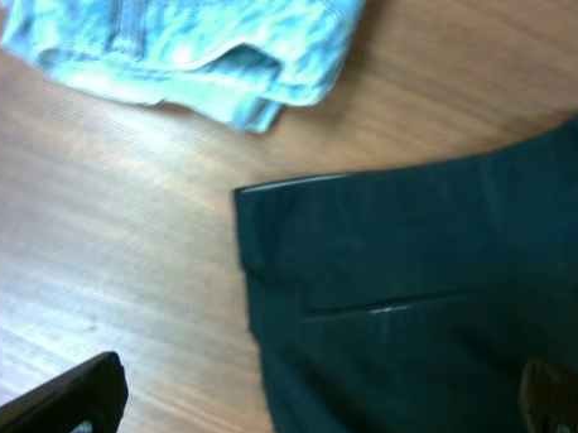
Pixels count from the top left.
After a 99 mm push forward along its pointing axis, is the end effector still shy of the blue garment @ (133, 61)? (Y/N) Y
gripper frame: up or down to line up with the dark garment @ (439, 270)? down
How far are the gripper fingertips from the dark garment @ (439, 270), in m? 0.22 m
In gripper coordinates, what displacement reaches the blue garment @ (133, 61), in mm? 108 mm to the left, 56 mm up, 174 mm forward
